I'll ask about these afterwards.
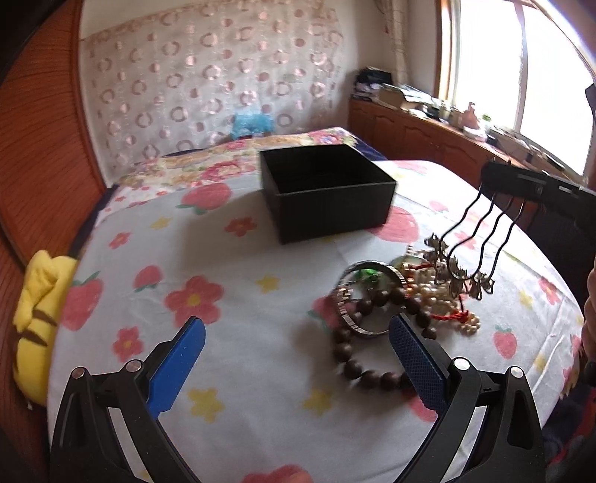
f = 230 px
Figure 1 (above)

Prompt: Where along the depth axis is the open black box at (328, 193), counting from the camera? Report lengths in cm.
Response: ~20.0 centimeters

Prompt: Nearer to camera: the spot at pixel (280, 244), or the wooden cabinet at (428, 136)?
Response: The spot at pixel (280, 244)

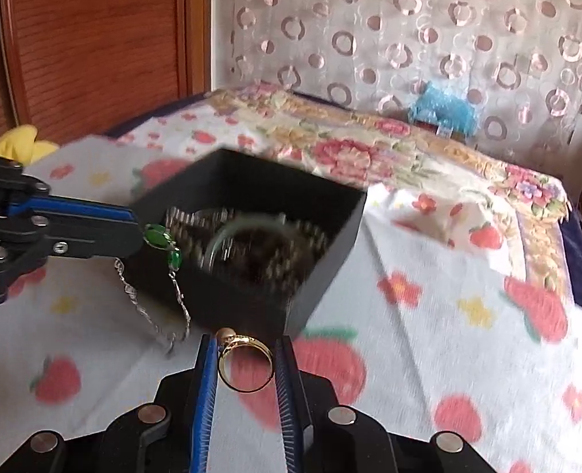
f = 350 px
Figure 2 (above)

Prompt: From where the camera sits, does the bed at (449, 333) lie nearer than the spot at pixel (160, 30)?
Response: Yes

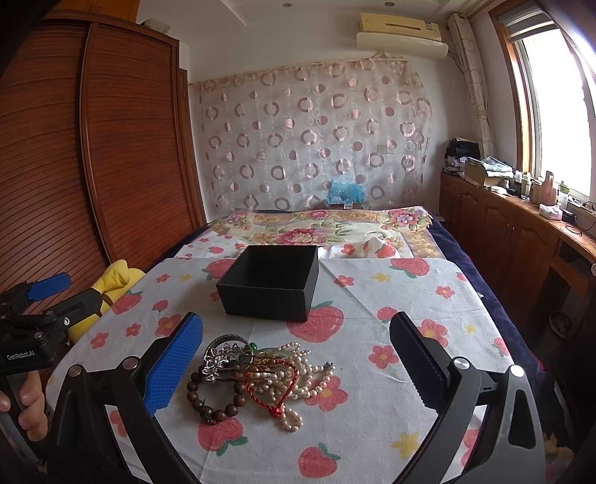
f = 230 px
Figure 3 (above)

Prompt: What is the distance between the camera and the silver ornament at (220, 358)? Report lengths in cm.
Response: ~23.6 centimeters

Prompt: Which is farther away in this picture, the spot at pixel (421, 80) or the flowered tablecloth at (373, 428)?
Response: The spot at pixel (421, 80)

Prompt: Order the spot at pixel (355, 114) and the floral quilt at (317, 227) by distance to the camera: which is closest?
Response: The floral quilt at (317, 227)

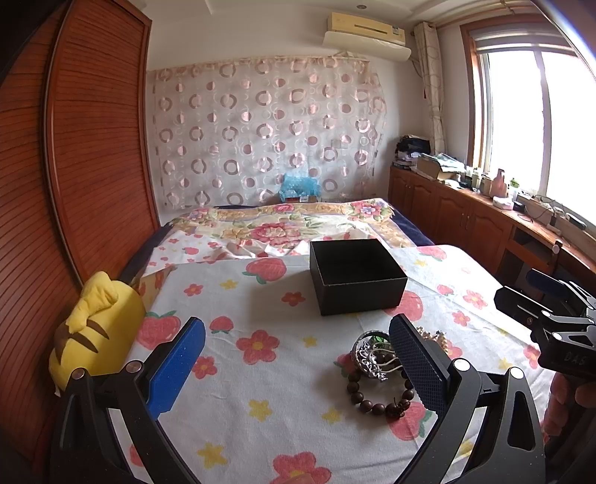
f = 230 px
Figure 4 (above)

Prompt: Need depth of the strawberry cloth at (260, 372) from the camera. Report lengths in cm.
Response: ~24.0 centimeters

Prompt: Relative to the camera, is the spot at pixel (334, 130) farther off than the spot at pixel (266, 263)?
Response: Yes

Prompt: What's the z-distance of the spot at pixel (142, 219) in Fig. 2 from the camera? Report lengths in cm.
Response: ~22.6 centimeters

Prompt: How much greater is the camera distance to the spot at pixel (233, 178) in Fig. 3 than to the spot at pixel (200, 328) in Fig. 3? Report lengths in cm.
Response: ~211.2 centimeters

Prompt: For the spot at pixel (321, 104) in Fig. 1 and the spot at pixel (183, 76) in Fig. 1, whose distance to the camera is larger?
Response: The spot at pixel (321, 104) in Fig. 1

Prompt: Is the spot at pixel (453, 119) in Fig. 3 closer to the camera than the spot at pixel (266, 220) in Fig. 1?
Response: No

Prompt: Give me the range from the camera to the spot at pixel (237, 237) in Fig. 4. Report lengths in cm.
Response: ~118.1 centimeters

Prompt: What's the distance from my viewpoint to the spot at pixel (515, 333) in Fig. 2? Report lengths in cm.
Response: ~22.8 centimeters

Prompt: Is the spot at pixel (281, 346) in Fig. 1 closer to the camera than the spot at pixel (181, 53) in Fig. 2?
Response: Yes

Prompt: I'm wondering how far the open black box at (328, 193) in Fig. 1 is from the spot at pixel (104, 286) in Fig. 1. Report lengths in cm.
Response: ~26.0 centimeters

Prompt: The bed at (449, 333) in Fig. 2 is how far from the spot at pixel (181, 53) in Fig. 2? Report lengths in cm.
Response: ~135.6 centimeters

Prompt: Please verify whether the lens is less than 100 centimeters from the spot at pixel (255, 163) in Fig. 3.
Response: No

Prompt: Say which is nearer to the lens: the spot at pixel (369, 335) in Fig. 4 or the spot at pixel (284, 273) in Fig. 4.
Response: The spot at pixel (369, 335) in Fig. 4

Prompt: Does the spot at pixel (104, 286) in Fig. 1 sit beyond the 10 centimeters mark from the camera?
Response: Yes

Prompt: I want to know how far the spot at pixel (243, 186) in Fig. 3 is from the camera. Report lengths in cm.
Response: ~224.6 centimeters

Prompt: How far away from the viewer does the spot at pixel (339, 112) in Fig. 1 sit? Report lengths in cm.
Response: ~194.2 centimeters

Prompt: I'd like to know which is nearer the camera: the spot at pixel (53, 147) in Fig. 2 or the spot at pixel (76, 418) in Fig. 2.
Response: The spot at pixel (76, 418) in Fig. 2

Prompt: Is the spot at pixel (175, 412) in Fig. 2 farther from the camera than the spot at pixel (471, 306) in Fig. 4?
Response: No

